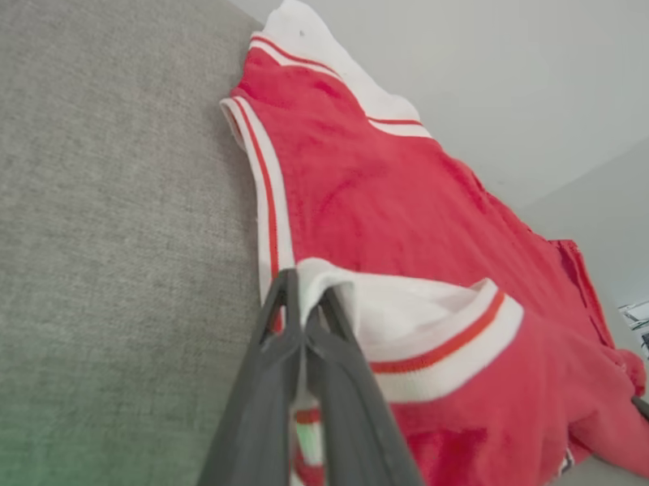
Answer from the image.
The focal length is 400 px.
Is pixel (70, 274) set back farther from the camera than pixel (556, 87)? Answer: No.
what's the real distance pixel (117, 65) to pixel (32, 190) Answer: I'd say 6.8 cm.
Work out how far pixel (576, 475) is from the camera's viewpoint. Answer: 22.4 cm or so.
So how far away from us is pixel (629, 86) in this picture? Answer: It's about 55.7 cm away.
